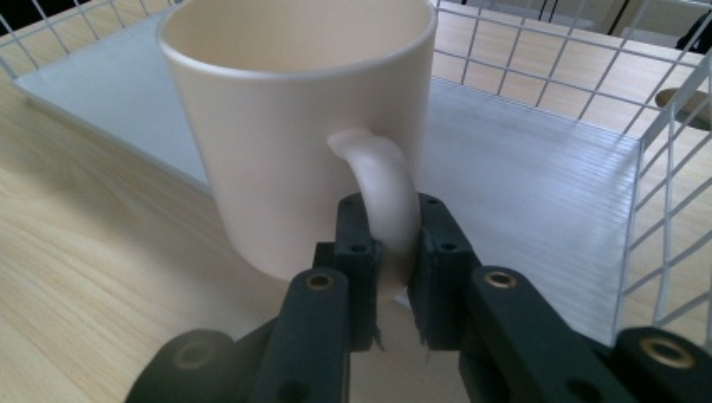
Q: So how far away from us is the cream mug at (294, 126) in this picture in mm? Number only.
A: 90
Q: What's the camera's distance to the spot at (509, 94) in mm? Number only.
A: 256
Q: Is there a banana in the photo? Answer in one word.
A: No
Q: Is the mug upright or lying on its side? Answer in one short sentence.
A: The mug is upright.
Q: In this picture, how far from the camera is the spot at (462, 173) in mm? Number only.
A: 196
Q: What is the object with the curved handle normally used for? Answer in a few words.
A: Drinking hot beverages
